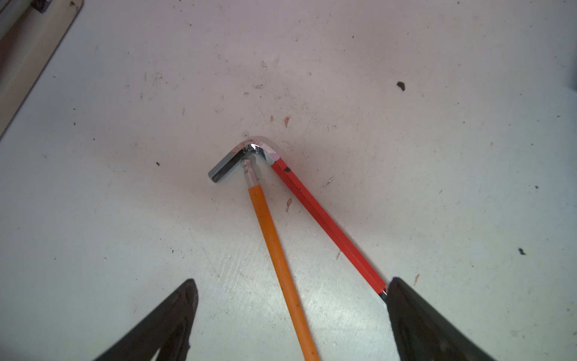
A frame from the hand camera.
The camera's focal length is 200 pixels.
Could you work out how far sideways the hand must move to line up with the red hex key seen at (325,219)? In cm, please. right 2.9
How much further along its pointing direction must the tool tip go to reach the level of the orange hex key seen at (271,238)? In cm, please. 5.9
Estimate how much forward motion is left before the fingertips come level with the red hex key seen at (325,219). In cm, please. 6.7
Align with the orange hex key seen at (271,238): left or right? left
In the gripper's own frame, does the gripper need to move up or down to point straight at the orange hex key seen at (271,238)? down
